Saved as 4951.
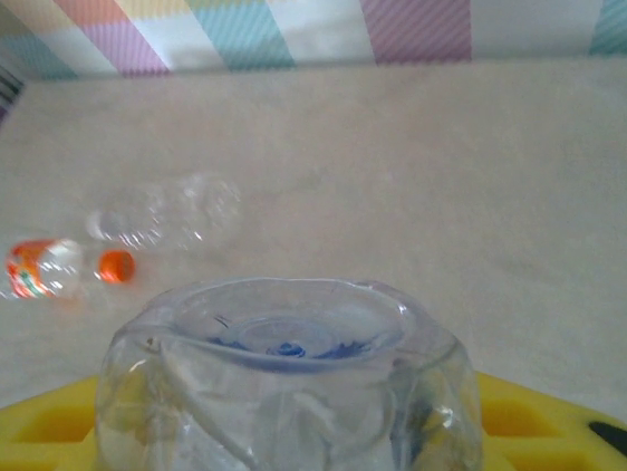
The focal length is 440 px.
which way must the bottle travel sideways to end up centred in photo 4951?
right
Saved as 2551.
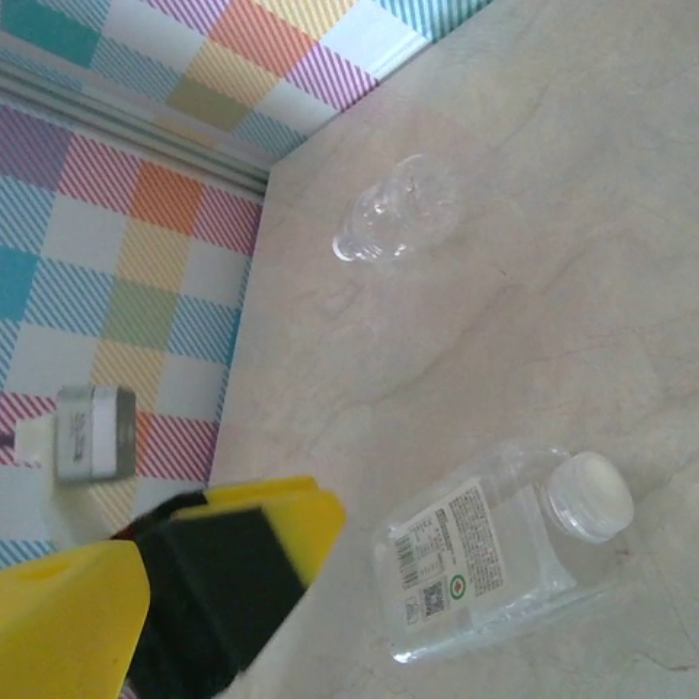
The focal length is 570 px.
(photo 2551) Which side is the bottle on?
right
